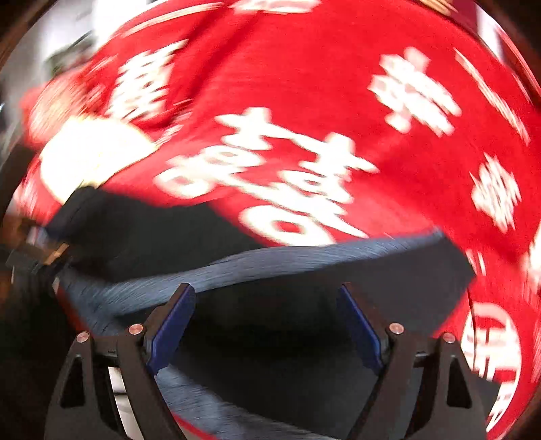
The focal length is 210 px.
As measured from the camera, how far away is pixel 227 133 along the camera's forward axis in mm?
467

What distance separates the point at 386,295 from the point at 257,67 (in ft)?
1.692

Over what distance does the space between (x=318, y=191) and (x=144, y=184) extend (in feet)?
1.010

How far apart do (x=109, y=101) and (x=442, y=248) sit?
4.066 feet

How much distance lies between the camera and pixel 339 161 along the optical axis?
0.393 meters

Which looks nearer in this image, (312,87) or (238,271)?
(238,271)

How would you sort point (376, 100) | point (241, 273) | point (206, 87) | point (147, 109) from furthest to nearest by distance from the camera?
point (147, 109) > point (206, 87) > point (376, 100) > point (241, 273)

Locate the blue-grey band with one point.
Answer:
(304, 260)

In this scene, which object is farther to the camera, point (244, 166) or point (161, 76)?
point (161, 76)

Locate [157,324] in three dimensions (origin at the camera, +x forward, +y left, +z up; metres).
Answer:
(0.074, 0.046, -0.040)

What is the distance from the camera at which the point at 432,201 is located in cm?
34.2

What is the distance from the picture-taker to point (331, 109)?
1.184 ft

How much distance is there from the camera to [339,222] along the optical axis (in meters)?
0.297

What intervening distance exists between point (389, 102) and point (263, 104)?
0.275 m

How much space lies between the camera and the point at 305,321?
6.77 inches

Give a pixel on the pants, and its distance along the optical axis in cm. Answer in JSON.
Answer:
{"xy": [270, 325], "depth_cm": 16.8}

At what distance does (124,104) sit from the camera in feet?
1.877

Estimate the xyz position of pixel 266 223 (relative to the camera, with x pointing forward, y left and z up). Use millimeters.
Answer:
(278, -1, 9)

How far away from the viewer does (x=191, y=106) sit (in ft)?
1.627
